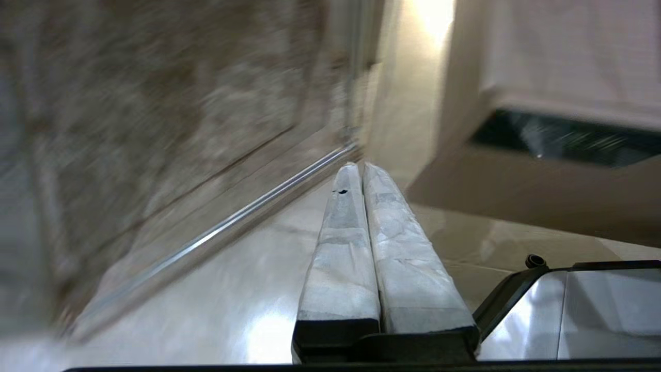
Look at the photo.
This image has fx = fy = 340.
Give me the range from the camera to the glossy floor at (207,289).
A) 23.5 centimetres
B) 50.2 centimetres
B)
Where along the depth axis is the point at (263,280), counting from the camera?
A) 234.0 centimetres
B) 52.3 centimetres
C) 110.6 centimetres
B)
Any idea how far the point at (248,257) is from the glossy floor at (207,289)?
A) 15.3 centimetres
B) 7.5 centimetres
B)
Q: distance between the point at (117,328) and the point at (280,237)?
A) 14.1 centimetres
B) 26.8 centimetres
B)
